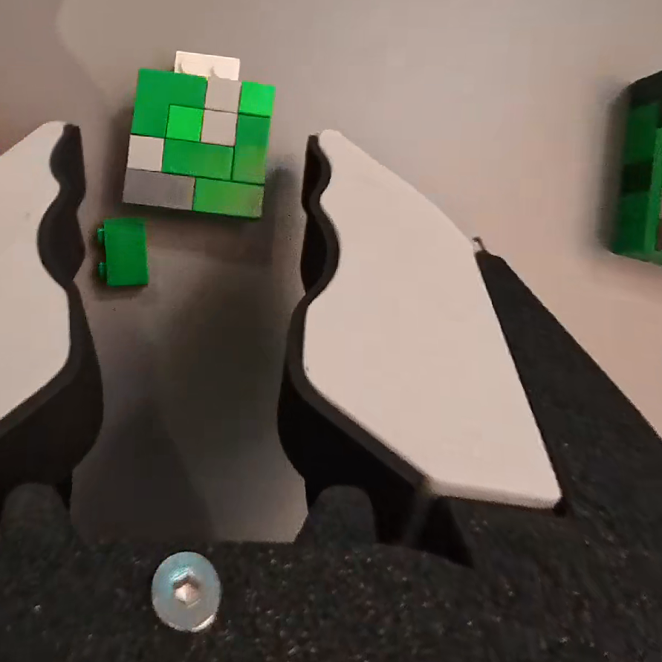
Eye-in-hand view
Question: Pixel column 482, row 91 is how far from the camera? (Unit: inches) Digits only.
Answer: 6.4

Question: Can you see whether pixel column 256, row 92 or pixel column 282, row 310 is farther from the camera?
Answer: pixel column 282, row 310

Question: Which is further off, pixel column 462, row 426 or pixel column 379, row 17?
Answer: pixel column 379, row 17

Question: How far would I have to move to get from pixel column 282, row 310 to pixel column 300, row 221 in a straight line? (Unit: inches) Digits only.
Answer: 0.9

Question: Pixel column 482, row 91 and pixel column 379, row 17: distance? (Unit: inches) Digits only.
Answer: 1.3

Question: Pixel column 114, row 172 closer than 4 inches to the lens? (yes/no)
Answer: no

